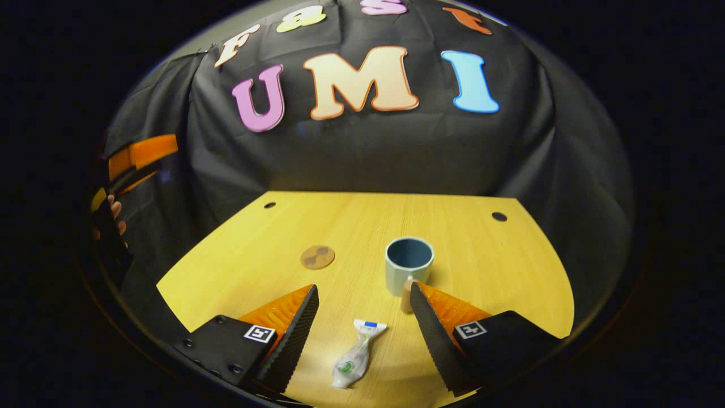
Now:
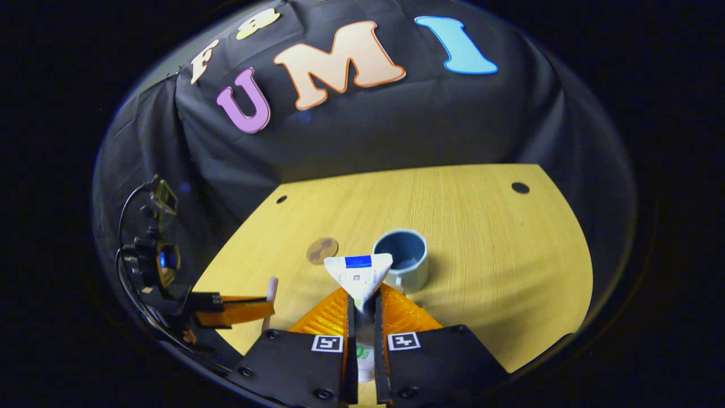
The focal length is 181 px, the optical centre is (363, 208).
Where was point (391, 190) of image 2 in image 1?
[380, 206]
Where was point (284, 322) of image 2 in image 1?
hidden
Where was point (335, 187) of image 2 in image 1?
[330, 197]
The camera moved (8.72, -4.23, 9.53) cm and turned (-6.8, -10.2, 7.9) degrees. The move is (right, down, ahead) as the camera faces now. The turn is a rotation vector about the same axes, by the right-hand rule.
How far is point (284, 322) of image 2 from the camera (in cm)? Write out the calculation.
Same point in image 1: hidden, so can't triangulate
Depth ≈ 28.1 cm
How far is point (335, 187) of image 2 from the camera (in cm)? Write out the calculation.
Same point in image 1: (330, 197)
Lens distortion: small
Without the rotation = (330, 197) rotated by (6.8, 10.2, -7.9) degrees = (360, 178)
Parallax in x = 360 - 335 = 25 px
Pixels from centre = 360 - 363 = -3 px
Depth = (focal length · move right - pixels from centre · move ahead) / parallax = (181 · 8.72 - (-3) · 9.53) / 25 = (1578.32 - (-28.59)) / 25 = 1606.91 / 25 = 64.3 cm
